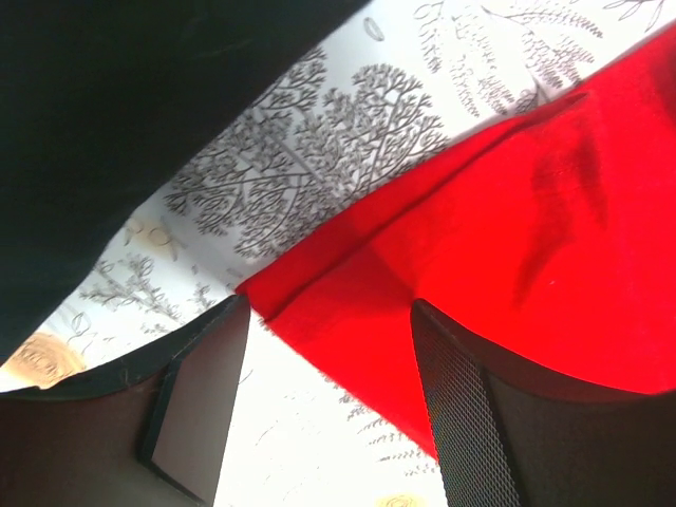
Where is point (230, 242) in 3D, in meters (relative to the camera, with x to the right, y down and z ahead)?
(-0.034, -0.005, 0.143)

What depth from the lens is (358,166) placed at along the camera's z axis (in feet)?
0.417

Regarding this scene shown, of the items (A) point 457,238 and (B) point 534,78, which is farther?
(A) point 457,238

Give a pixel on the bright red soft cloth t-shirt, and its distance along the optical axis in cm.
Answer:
(528, 233), 13.7 cm

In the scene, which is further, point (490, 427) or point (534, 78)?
point (534, 78)

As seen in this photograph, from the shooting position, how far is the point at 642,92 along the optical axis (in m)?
0.114

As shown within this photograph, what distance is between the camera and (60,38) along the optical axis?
0.057 metres

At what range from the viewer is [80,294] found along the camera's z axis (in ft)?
0.509

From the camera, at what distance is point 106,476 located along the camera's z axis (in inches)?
2.45

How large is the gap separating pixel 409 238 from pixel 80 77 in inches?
4.02

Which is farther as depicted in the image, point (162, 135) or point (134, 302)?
point (134, 302)

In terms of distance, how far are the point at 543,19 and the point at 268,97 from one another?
7.4cm

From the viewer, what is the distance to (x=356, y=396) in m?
0.190

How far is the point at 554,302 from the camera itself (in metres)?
0.153

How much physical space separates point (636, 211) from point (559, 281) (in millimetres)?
33

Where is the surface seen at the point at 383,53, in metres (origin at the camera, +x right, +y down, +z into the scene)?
(0.014, -0.054, 0.109)

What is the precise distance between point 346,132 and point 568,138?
6.4 cm

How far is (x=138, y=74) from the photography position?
61mm
